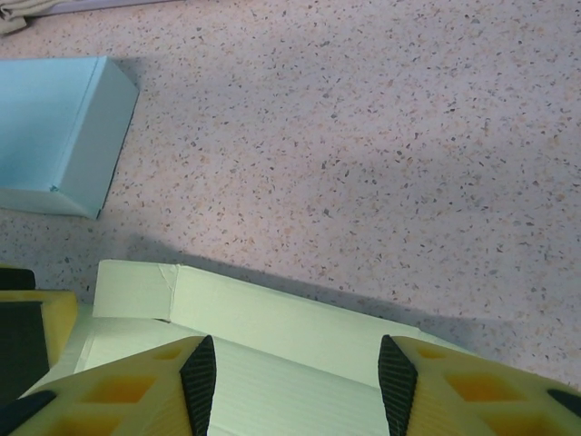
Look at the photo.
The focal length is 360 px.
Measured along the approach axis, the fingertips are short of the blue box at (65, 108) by 18 centimetres.
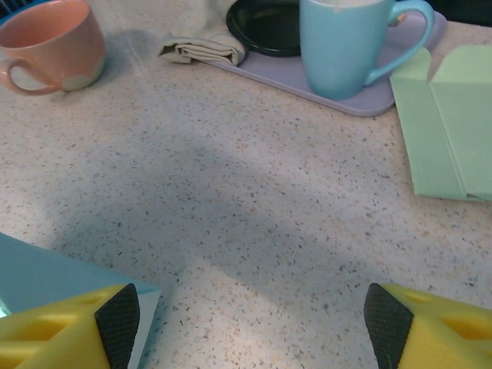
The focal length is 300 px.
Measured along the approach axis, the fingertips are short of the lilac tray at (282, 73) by 32 centimetres.
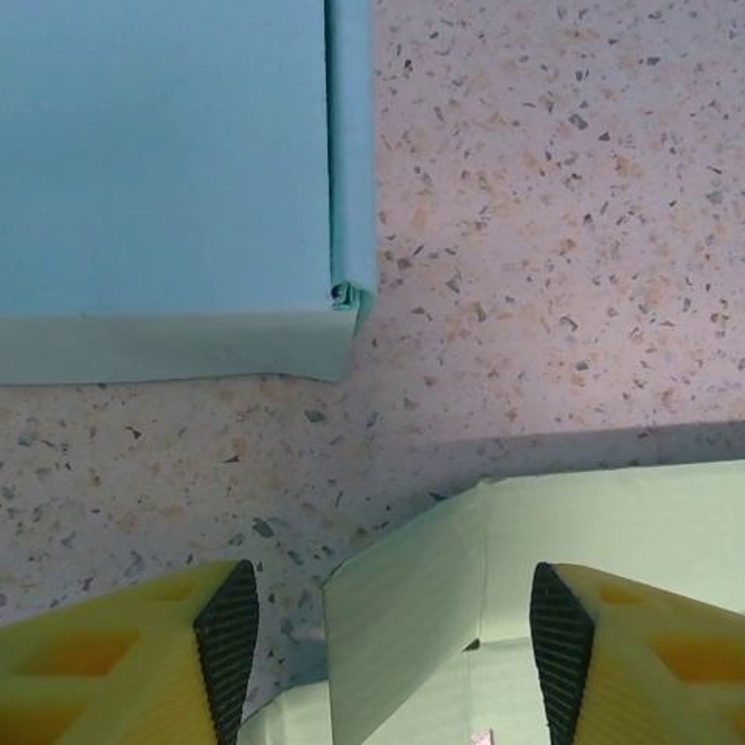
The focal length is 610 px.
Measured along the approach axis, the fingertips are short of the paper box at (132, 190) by 3 centimetres.
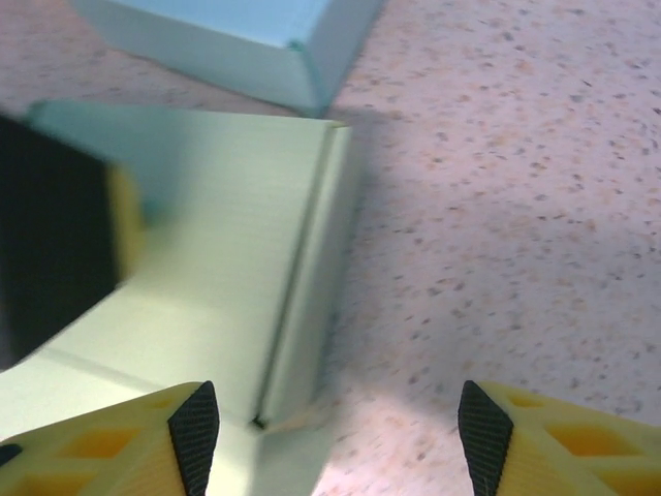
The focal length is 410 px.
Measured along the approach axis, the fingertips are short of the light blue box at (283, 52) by 10 centimetres.
